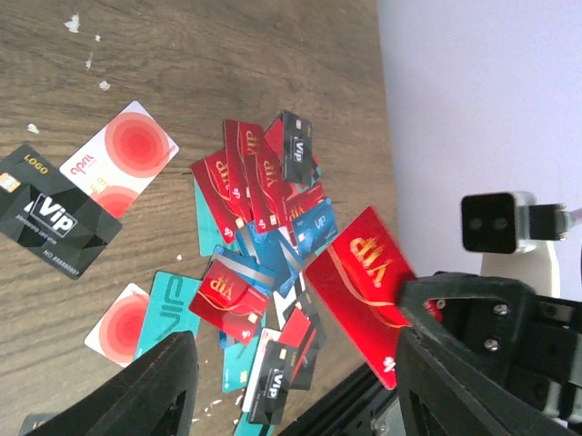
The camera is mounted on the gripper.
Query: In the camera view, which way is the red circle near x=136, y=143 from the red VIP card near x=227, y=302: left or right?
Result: left
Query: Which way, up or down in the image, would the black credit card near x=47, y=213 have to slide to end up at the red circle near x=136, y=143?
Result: up
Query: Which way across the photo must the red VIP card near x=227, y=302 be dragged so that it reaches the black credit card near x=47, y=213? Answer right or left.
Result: left
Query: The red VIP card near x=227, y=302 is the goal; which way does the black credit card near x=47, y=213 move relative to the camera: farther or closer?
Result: farther
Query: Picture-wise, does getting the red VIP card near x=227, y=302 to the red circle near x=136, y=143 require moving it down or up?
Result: up
